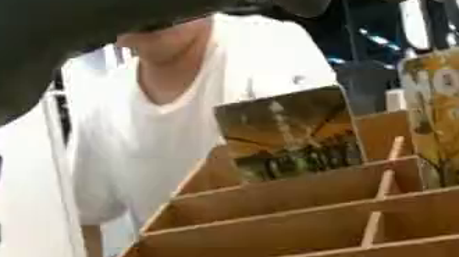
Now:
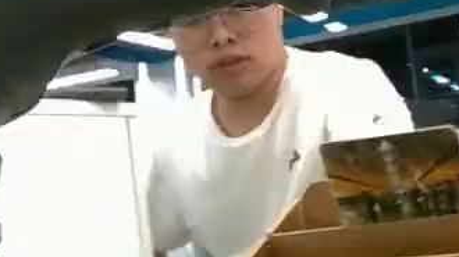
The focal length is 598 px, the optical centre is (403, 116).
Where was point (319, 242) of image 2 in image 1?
[218, 202]
